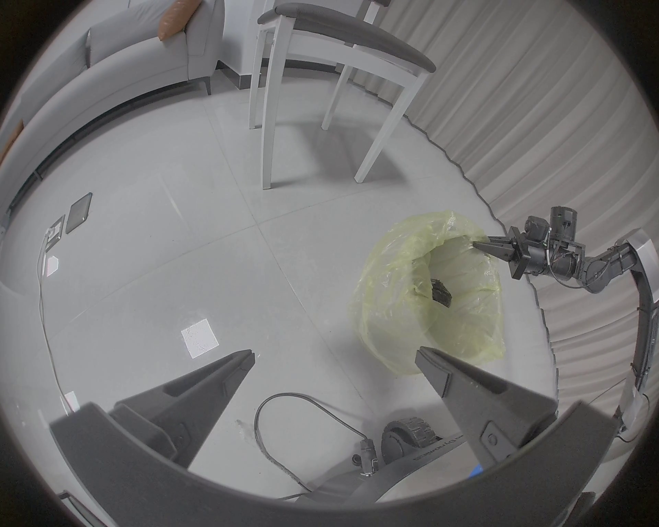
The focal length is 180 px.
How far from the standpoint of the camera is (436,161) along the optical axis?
99.7 centimetres

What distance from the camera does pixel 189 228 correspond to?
1.210 ft

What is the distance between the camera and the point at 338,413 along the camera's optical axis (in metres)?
0.318

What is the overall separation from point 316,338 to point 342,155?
0.677 m

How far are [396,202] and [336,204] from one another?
26.6 cm

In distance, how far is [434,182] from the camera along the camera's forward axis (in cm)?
84.3

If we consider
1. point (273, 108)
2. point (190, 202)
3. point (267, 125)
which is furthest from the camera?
point (190, 202)

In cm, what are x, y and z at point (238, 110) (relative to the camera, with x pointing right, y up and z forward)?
(-42.6, 72.9, 61.4)

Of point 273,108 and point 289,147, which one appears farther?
point 289,147

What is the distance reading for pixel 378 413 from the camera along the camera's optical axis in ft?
1.110

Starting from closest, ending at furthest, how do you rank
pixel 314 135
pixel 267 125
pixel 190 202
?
pixel 267 125 < pixel 190 202 < pixel 314 135

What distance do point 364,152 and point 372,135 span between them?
24.0cm

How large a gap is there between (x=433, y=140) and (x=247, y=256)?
1.599m

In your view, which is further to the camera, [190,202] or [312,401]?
[190,202]

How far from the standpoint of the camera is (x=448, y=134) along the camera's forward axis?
3.381 ft

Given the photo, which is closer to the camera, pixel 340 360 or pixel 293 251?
pixel 340 360

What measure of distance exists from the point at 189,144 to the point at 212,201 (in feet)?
1.095

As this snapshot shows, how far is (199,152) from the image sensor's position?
18.17 inches

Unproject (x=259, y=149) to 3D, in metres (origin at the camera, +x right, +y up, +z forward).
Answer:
(-0.249, 0.414, 0.541)

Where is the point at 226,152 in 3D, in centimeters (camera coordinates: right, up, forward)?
(-35.2, 38.8, 49.4)

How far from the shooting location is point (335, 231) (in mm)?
496

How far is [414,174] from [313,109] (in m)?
0.656

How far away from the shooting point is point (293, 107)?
2.435 feet
